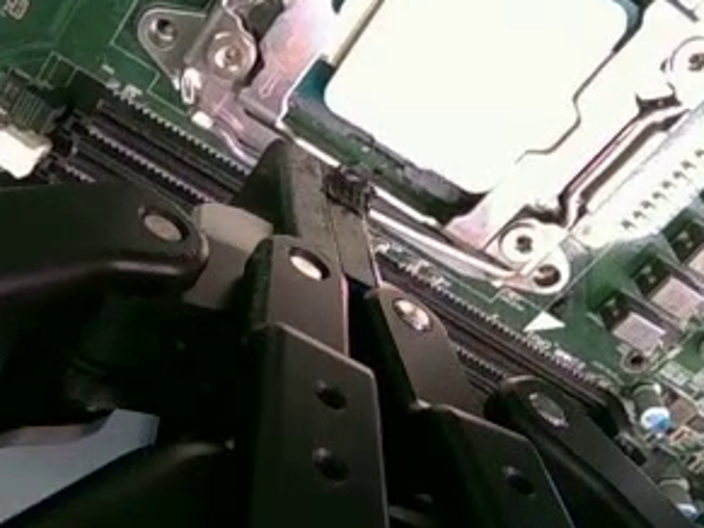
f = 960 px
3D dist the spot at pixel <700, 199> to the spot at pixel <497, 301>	5 centimeters.
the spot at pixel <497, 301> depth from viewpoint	21 centimeters.
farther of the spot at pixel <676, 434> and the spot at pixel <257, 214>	The spot at pixel <676, 434>.
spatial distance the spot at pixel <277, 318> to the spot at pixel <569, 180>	10 centimeters.
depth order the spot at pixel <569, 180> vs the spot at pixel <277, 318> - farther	The spot at pixel <569, 180>.
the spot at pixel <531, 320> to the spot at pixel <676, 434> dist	5 centimeters.
